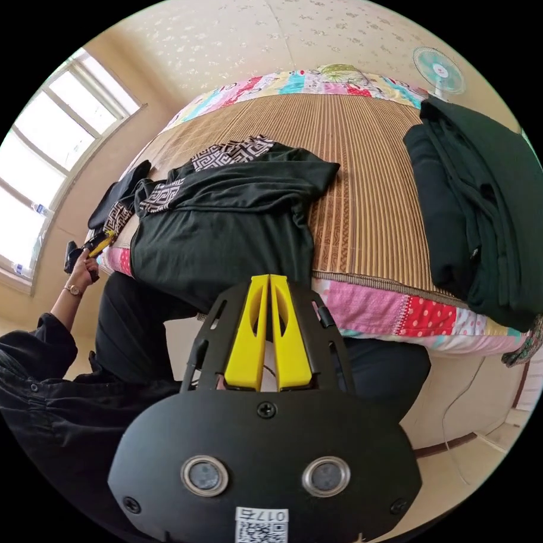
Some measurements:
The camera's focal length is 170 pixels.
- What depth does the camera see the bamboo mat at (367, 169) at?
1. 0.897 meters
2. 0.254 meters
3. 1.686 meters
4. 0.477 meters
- 2
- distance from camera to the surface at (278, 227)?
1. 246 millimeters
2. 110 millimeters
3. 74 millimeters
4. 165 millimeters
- 1
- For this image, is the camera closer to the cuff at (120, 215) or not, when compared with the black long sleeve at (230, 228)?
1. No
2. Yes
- 1
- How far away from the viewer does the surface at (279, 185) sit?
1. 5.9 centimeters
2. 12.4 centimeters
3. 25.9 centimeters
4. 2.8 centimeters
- 3
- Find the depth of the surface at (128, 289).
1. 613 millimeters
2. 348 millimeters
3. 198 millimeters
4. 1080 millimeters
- 2
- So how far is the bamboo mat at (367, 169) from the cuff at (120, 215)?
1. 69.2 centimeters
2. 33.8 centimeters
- 1
